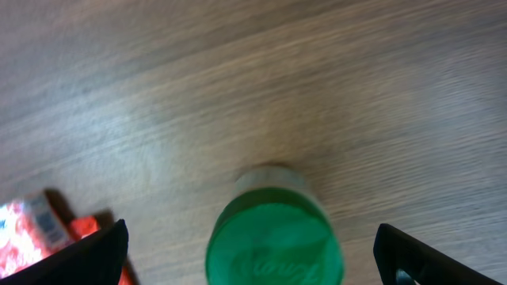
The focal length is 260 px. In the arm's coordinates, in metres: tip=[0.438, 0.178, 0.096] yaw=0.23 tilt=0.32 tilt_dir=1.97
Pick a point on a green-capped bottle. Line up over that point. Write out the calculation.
Green-capped bottle: at (273, 246)
Going straight down, the gripper lands at: (253, 215)
Offset right in the image: about 0.009 m
Offset up in the image: about -0.014 m
Image right, in the arm's axes = (cos(yaw), sin(yaw)) = (cos(0.23), sin(0.23)) = (0.974, 0.228)
Image up, in the arm's axes = (-sin(yaw), cos(yaw)) = (-0.228, 0.974)
Move = offset right * image right + offset up * image up = 0.009 * (0.974, 0.228) + (-0.014) * (-0.228, 0.974) = (0.012, -0.012) m
Goal = tip + move = (0.438, 0.178) + (0.012, -0.012) = (0.450, 0.166) m
Distance to move = sqrt(0.012^2 + (-0.012)^2) = 0.017 m
Lined up already (within 0.02 m)? 0.017 < 0.02, so yes
